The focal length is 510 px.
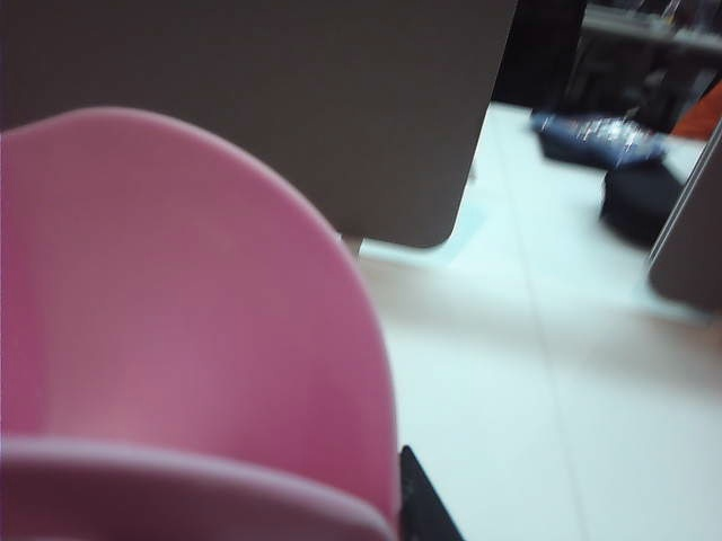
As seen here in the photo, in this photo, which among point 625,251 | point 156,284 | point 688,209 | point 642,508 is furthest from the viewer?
point 625,251

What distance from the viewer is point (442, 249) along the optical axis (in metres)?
0.610

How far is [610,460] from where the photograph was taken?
0.386 m

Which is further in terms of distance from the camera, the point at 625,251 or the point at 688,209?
the point at 625,251

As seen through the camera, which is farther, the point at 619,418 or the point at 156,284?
the point at 619,418

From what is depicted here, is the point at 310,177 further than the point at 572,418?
Yes

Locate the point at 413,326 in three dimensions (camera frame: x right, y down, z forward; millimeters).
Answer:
(43, 54, 481)

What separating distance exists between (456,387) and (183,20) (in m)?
0.386

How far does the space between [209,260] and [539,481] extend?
331mm

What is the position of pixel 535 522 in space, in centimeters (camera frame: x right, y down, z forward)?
(10.9, 16.4, 33.4)

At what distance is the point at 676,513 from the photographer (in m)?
0.355

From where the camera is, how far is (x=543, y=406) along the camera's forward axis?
0.421 m

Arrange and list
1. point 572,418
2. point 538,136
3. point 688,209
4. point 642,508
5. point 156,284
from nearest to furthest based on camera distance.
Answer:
point 156,284 < point 642,508 < point 572,418 < point 688,209 < point 538,136

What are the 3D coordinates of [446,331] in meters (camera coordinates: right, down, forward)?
(0.074, 0.059, 0.482)

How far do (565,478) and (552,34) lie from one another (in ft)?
7.929

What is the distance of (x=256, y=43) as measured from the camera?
1.451 feet

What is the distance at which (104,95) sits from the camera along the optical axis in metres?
0.489

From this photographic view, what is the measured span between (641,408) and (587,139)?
25.46 inches

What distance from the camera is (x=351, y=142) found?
48.0cm

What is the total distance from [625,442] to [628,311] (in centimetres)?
19.8

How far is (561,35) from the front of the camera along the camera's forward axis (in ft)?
7.615

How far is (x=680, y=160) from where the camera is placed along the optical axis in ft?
3.325

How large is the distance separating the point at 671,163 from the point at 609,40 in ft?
7.474
